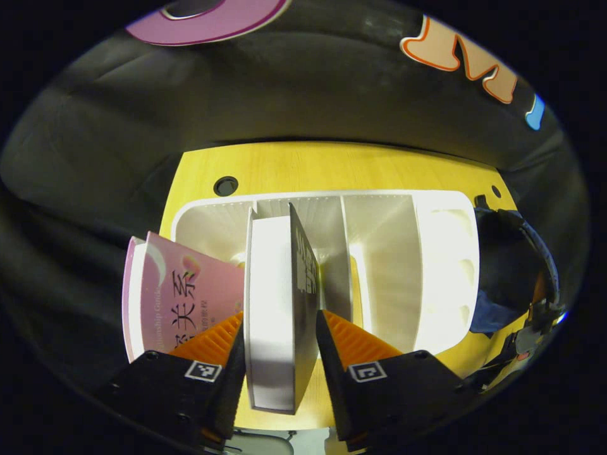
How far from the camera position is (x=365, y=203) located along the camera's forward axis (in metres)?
0.212

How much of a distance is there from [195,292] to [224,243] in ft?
0.443

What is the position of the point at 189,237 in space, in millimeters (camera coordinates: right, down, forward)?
(-117, 12, 185)

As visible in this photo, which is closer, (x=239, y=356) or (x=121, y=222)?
(x=239, y=356)

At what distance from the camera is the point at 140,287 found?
0.089 meters

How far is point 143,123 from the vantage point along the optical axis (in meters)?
0.248

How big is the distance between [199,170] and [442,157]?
673 mm

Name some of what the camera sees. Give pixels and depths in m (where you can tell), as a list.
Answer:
- black-covered book [286, 303]: 0.110 m
- pink book [184, 303]: 0.123 m
- white bookshelf [437, 253]
- yellow wooden table [324, 167]: 0.418 m

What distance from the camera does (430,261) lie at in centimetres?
18.9

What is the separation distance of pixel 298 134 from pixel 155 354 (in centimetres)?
46.5

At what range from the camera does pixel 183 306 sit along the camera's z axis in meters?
0.121

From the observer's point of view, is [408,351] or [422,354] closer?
[422,354]

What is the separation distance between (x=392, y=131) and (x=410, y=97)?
0.127 metres

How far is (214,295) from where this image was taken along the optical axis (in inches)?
6.40

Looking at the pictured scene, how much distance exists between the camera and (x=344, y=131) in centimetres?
38.9

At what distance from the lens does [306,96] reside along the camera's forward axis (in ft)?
0.901

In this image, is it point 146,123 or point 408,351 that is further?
point 146,123

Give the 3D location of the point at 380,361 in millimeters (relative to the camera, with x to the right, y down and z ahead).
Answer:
(37, 68, 67)
